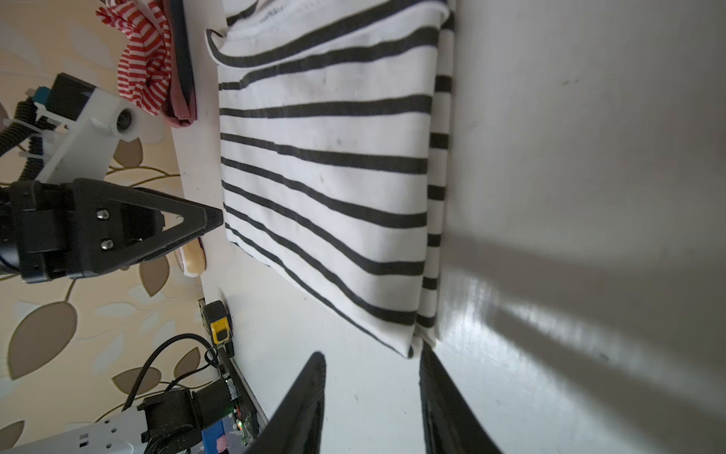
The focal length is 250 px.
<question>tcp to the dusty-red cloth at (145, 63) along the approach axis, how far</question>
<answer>31 cm</answer>
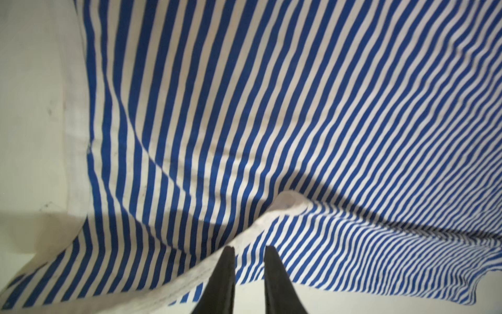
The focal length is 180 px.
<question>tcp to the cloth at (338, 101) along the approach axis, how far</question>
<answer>7 cm</answer>
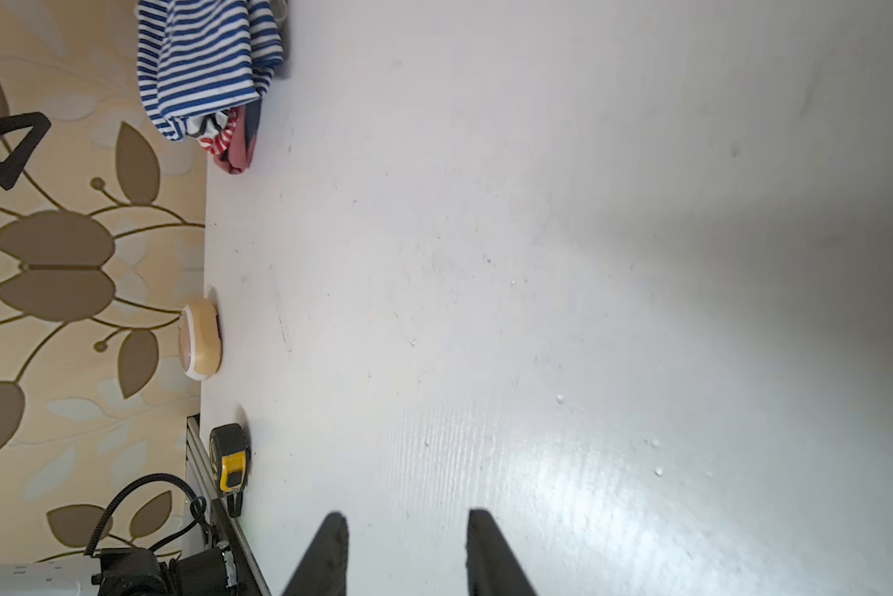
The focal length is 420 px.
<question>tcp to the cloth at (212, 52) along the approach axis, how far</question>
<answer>36 cm</answer>
